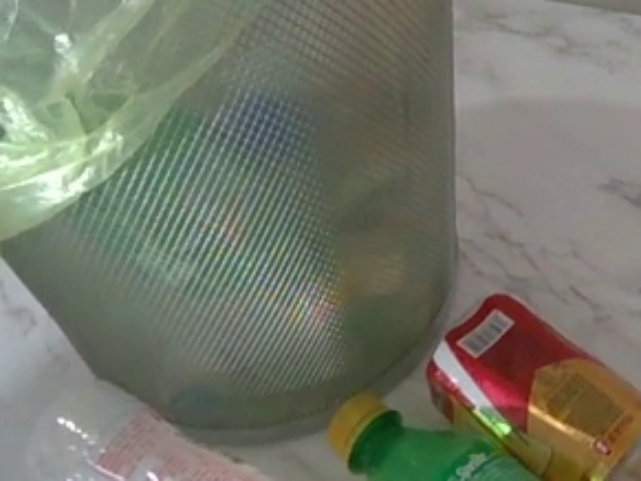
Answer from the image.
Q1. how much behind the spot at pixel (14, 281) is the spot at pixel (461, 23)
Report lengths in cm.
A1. Something like 9.1 centimetres.

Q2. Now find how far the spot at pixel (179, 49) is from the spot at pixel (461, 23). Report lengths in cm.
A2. My estimate is 43.0 centimetres.

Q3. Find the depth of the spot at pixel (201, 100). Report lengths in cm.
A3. Somewhere near 25.9 centimetres.

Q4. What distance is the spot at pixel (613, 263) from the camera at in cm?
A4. The spot at pixel (613, 263) sits about 46.0 centimetres away.

